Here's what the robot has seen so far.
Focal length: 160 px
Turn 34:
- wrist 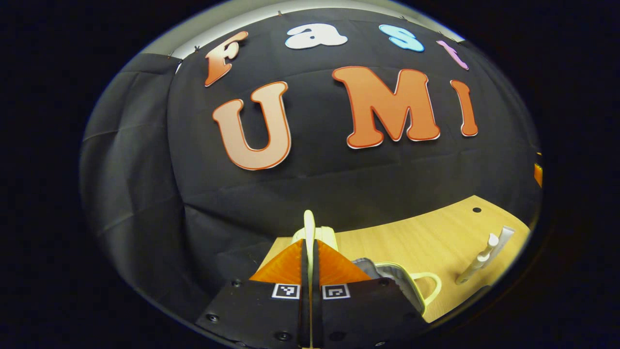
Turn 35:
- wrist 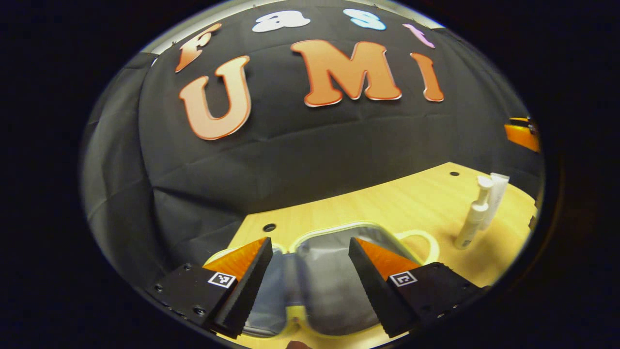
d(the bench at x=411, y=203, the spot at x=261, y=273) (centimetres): 54.0
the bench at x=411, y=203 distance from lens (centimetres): 45.8
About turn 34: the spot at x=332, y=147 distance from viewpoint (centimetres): 51.1
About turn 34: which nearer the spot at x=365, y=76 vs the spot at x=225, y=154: spot at x=365, y=76
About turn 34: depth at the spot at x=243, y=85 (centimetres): 46.0
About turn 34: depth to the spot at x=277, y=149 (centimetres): 52.4
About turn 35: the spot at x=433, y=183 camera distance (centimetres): 51.9
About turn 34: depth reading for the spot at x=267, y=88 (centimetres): 44.9
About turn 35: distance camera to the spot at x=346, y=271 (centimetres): 26.4
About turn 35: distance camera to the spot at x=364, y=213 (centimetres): 49.5
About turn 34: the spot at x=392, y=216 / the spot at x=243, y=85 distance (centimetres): 86.5
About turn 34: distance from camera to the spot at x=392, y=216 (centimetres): 58.9
